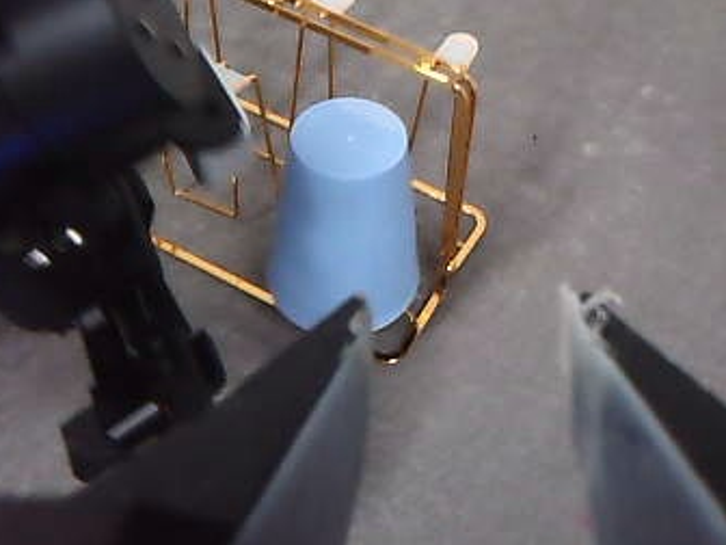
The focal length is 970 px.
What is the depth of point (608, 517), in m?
0.112
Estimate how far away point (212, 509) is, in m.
0.076
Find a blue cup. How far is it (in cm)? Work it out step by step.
Location: (346, 210)
Endpoints: (279, 213), (413, 213)
Span in pixels = 413 - 279 = 134 px
True span ≈ 6.5 cm
Distance from the camera = focal length * true span / span in pixels = 970 * 6.5 / 134 = 47.1 cm
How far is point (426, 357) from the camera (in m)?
0.550
